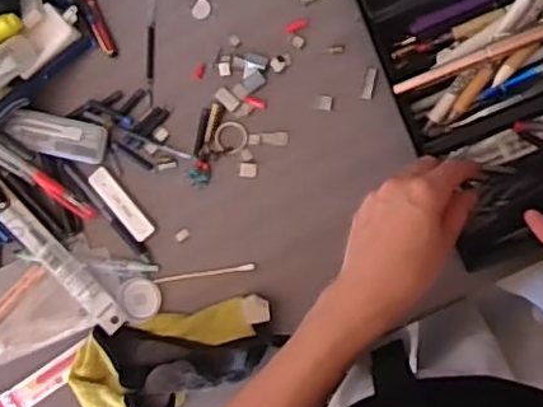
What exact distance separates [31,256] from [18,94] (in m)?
0.150

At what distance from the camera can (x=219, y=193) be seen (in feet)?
2.168

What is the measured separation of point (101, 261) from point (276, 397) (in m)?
0.281

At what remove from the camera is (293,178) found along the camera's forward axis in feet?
2.141

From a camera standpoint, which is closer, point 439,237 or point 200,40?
point 439,237

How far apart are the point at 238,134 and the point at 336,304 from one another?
24.2cm

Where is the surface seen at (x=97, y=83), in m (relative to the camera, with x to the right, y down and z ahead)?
(-0.165, -0.114, 0.674)

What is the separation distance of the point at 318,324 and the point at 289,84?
0.263 metres

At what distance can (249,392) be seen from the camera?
0.456 meters

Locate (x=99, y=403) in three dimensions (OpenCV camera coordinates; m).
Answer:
(-0.148, 0.172, 0.629)

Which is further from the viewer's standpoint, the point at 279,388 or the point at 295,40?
the point at 295,40

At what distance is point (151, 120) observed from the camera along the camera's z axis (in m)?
0.668

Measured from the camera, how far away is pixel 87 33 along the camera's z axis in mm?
674

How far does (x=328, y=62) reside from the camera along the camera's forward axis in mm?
644

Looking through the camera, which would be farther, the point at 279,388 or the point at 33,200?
the point at 33,200

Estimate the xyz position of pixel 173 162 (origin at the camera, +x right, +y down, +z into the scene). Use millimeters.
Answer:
(-91, -39, 665)

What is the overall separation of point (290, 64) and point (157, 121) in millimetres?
136

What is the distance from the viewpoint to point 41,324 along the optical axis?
2.236 ft

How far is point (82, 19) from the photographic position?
26.39 inches

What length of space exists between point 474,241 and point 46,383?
41.5cm

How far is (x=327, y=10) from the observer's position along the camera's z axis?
64.5cm
